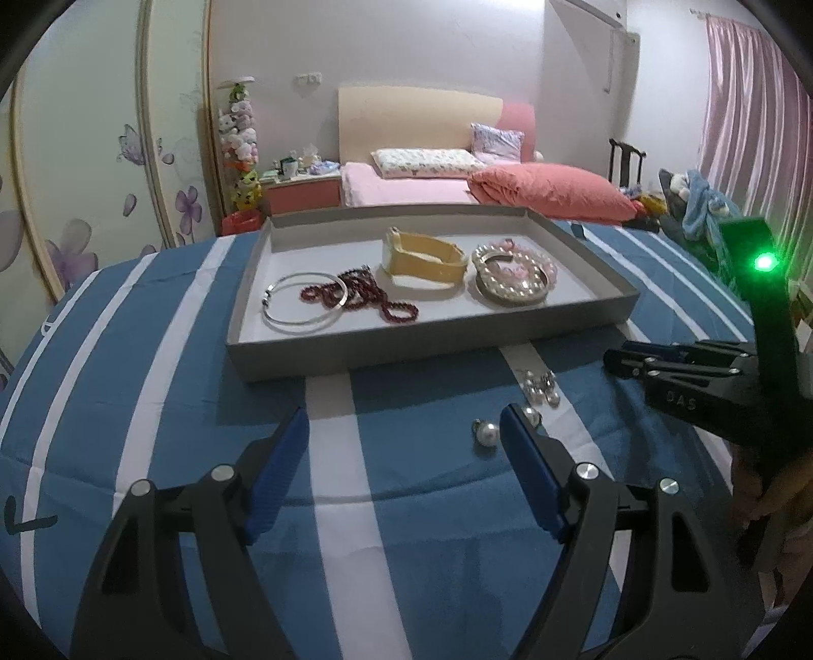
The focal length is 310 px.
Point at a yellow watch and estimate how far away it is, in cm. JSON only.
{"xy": [402, 257], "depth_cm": 25.2}
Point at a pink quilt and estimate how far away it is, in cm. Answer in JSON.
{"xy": [365, 189], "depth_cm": 148.3}
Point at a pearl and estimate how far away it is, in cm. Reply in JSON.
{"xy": [487, 431], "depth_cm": 15.4}
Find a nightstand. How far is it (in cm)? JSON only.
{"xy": [306, 191], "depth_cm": 168.9}
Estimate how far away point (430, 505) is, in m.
0.132
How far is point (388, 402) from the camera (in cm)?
17.7
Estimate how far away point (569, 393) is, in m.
0.185
